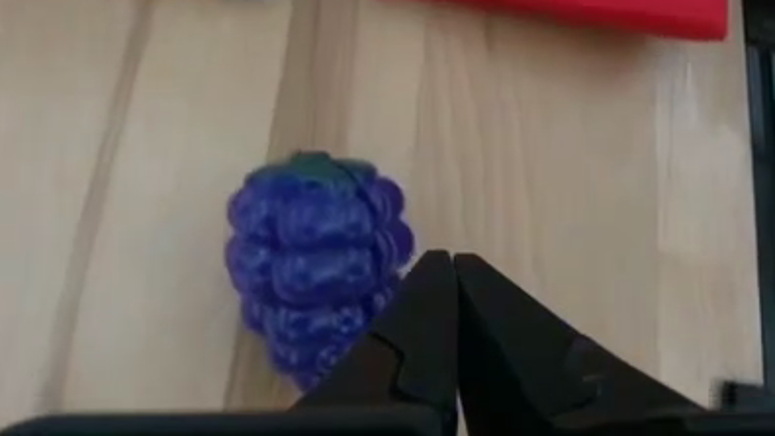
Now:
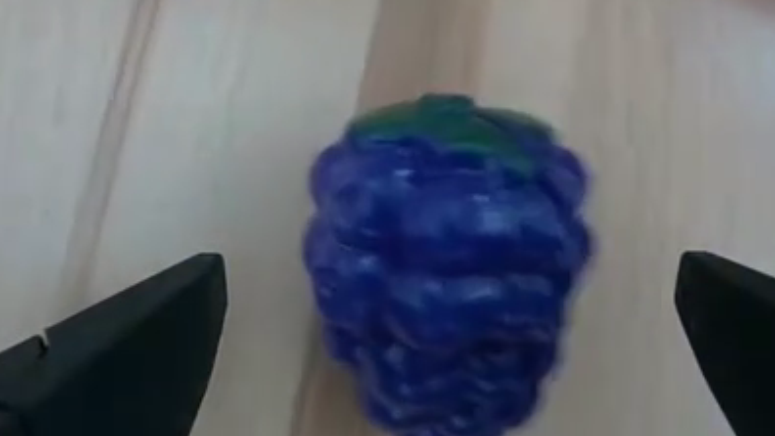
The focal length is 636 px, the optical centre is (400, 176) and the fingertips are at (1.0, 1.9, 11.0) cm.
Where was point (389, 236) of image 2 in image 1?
[272, 233]
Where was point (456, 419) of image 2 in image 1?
[323, 354]
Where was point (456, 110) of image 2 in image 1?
[316, 159]
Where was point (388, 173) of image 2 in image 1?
[271, 196]
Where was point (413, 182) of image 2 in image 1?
[285, 200]
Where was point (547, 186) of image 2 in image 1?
[365, 199]
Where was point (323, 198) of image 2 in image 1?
[235, 220]
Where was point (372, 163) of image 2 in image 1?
[262, 191]
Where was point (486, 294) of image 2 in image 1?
[331, 264]
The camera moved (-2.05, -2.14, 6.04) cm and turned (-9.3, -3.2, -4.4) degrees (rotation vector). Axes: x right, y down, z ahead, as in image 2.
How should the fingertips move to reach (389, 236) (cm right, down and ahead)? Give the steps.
Same point in image 1: (272, 233)
Lens distortion: small
Without the rotation = (272, 233) rotated by (9.3, 3.2, 4.4) degrees = (309, 121)
Shift in y = 121 − 236 = -115 px
Pixels from centre = 121 − 176 = -55 px
Depth = (focal length × move down − pixels from centre × move ahead) ÷ shift = (636 × (-2.14) − (-55) × 6.04) ÷ (-115) = (-1361.04 − (-332.2)) ÷ (-115) = -1028.84 ÷ (-115) = 8.9 cm
Right of the camera = (x − centre x) × depth ÷ focal length = (389 − 400) × 8.9 ÷ 636 = -0.2 cm
Down from the camera = (y − centre y) × depth ÷ focal length = (236 − 176) × 8.9 ÷ 636 = 0.8 cm
Offset = (right, down, depth) − fingertips = (-0.2, 0.8, 8.9) − (1.0, 1.9, 11.0) = (-1.2, -1.1, -2.1) cm
Is that point where the fingertips would close? maybe
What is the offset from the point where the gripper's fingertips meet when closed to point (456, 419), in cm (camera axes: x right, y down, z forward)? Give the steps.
Same point in image 1: (323, 354)
Lens distortion: small
Without the rotation = (323, 354) rotated by (9.3, 3.2, 4.4) degrees = (352, 241)
Shift in y = 241 − 419 = -178 px
Pixels from centre = 241 − 176 = 65 px
Depth = (focal length × move down − pixels from centre × move ahead) ÷ shift = (636 × (-2.14) − 65 × 6.04) ÷ (-178) = (-1361.04 − 392.6) ÷ (-178) = -1753.64 ÷ (-178) = 9.9 cm
Right of the camera = (x − centre x) × depth ÷ focal length = (456 − 400) × 9.9 ÷ 636 = 0.9 cm
Down from the camera = (y − centre y) × depth ÷ focal length = (419 − 176) × 9.9 ÷ 636 = 3.8 cm
Offset = (right, down, depth) − fingertips = (0.9, 3.8, 9.9) − (1.0, 1.9, 11.0) = (-0.1, 1.9, -1.1) cm
Is that point where the fingertips would close? maybe
